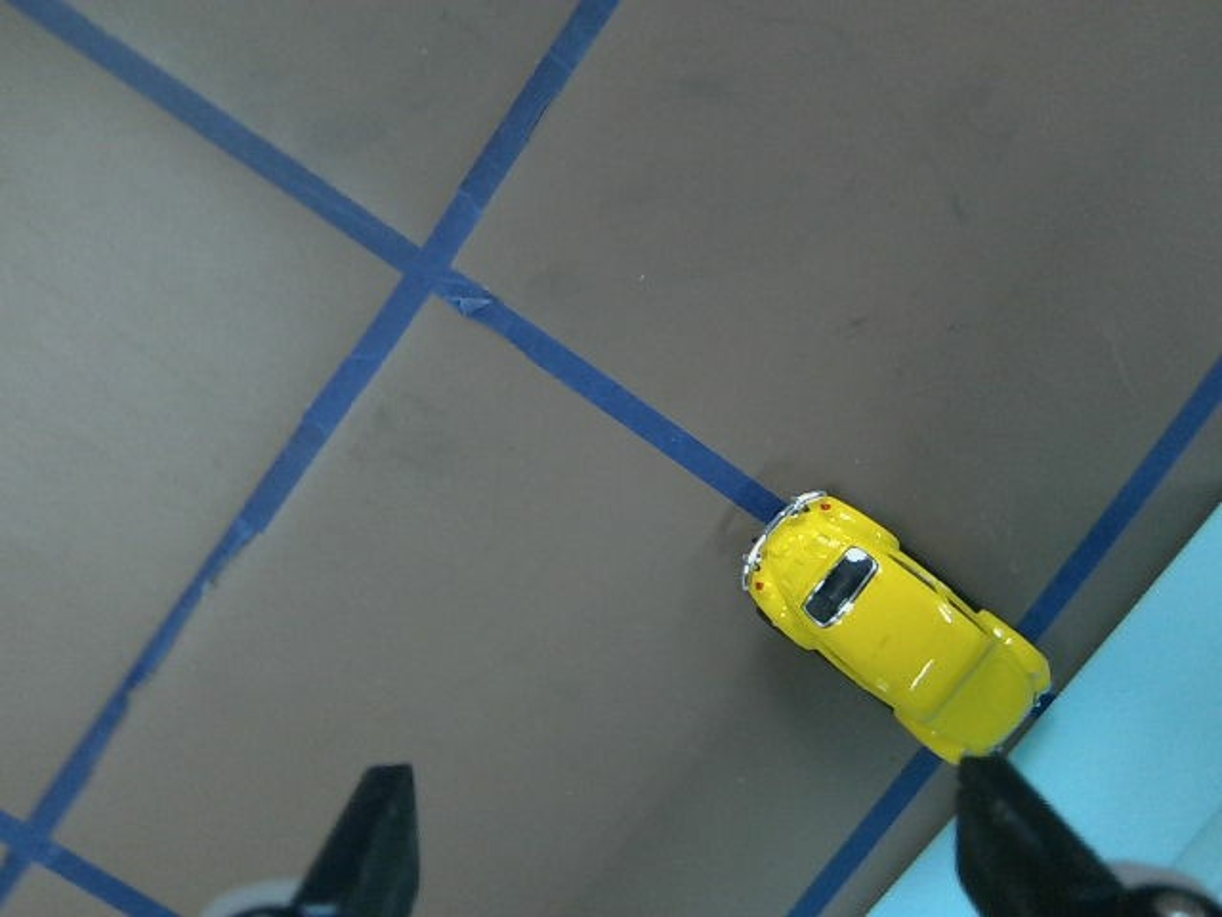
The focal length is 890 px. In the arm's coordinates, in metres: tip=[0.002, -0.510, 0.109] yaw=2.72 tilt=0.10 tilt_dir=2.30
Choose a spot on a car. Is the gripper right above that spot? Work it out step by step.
Car: pixel (829, 577)
Spot straight below the gripper: (620, 589)
Error right in the image ~ 0.054 m
Error up in the image ~ 0.011 m
Image right, in the arm's axes = (cos(yaw), sin(yaw)) = (cos(2.72), sin(2.72)) = (-0.912, 0.409)
Image up, in the arm's axes = (-sin(yaw), cos(yaw)) = (-0.409, -0.912)
Move = error right * image right + error up * image up = 0.054 * (-0.912, 0.409) + 0.011 * (-0.409, -0.912) = (-0.054, 0.012) m
Goal = tip + move = (0.002, -0.510) + (-0.054, 0.012) = (-0.052, -0.498) m
Distance to move = sqrt((-0.054)**2 + 0.012**2) = 0.055 m
Lined up (within 0.02 m)? 0.055 >= 0.02, so no
